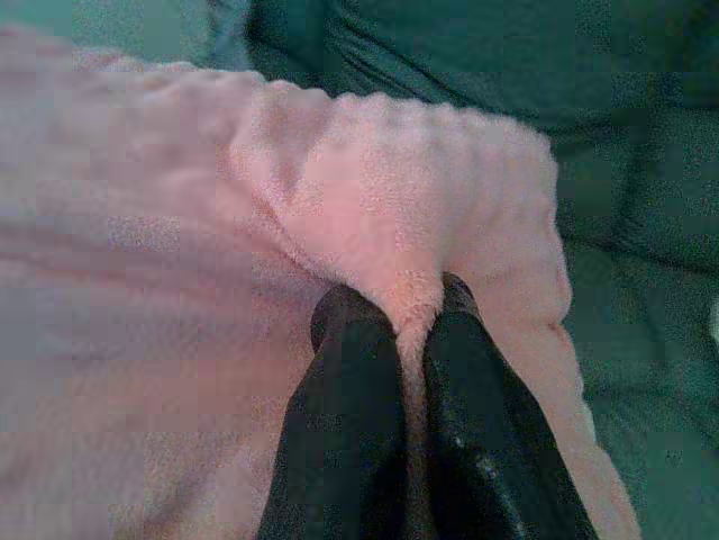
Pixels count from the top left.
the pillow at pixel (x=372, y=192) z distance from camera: 9.7 cm.
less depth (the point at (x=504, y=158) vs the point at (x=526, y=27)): The point at (x=504, y=158).
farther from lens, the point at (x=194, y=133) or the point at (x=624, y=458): The point at (x=624, y=458).
